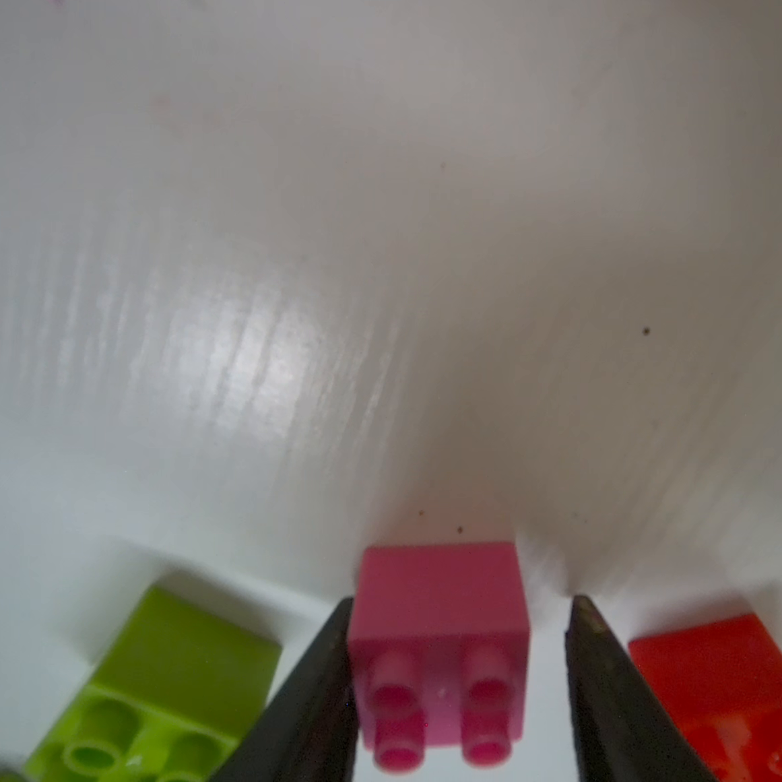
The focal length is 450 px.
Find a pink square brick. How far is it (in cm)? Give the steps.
Pixel: (439, 634)
Edge pixels: (352, 661), (527, 653)
Span in pixels = sqrt((527 - 352)^2 + (661 - 653)^2) = 175 px
Actual span ≈ 3.0 cm
Distance = focal length * actual span / span in pixels = 450 * 3.0 / 175 = 7.7 cm
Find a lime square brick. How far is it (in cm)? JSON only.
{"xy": [165, 710], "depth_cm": 8.4}
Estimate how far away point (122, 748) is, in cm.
8.5
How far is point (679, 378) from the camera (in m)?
0.091
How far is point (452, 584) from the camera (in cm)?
8.6
